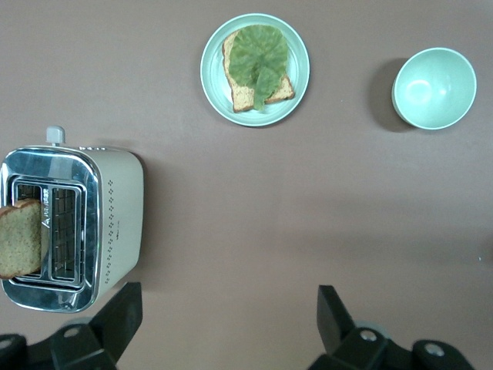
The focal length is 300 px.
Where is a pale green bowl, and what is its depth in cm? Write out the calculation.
Location: (434, 89)
Opposite edges: (400, 71), (470, 106)
Apparent size = sqrt((470 - 400)^2 + (106 - 71)^2) = 78 px
Actual size: about 13.2 cm
Depth = focal length * actual size / apparent size = 300 * 13.2 / 78 = 50.8 cm
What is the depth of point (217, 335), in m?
0.636
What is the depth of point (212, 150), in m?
0.591
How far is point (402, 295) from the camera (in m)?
0.605
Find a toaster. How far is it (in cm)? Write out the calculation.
Location: (88, 188)
Opposite edges: (71, 147), (71, 312)
Apparent size = 312 - 147 = 165 px
Actual size: about 25.1 cm
Depth = focal length * actual size / apparent size = 300 * 25.1 / 165 = 45.6 cm
